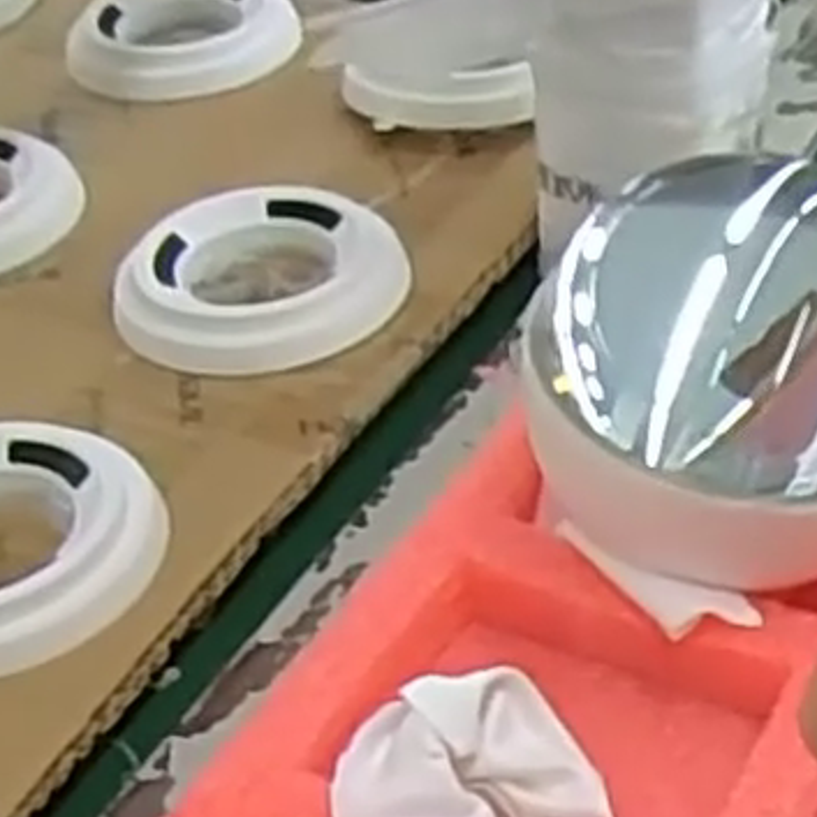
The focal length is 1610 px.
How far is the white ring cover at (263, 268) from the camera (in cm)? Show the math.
Edge pixels: (112, 301), (411, 264)
True span ≈ 7.5 cm
Span in pixels = √((411 − 112)² + (301 − 264)²) = 301 px
Depth = focal length × true span / span in pixels = 1610 × 7.5 / 301 = 40.1 cm
